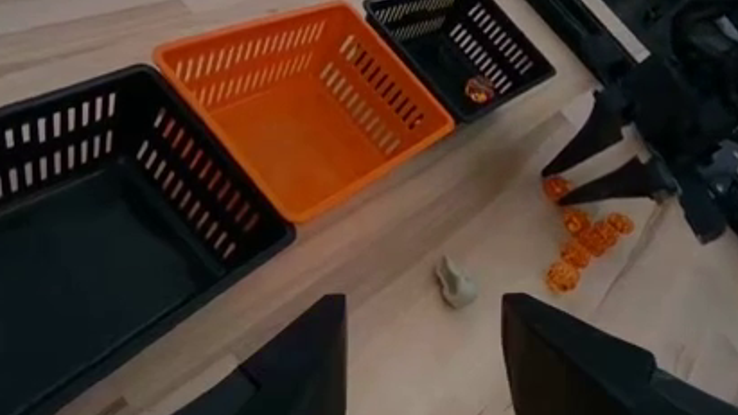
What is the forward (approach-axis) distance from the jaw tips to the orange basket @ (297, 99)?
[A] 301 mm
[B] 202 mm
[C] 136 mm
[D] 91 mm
A
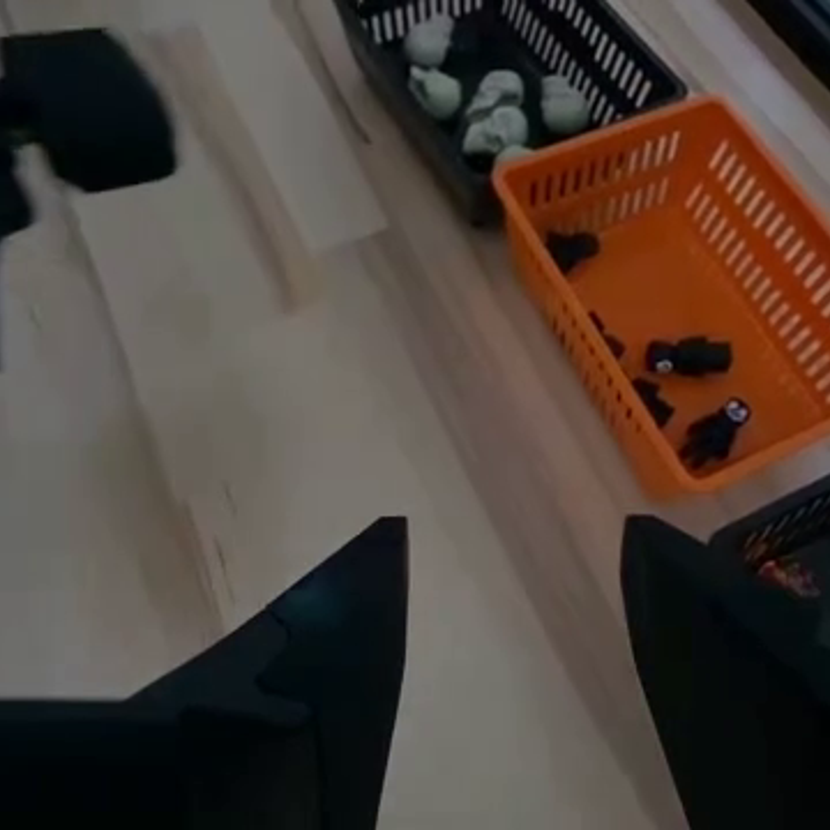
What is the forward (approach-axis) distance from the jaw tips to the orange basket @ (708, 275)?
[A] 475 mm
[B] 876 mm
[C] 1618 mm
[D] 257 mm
D
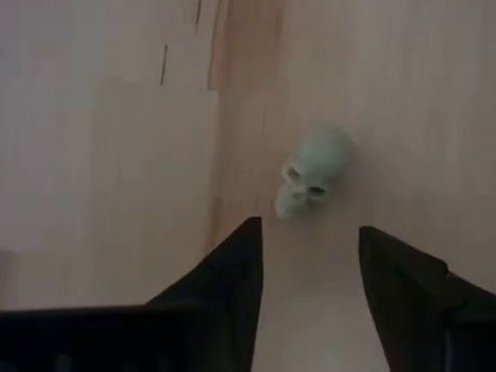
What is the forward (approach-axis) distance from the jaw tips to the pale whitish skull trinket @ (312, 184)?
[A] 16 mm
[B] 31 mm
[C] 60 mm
A
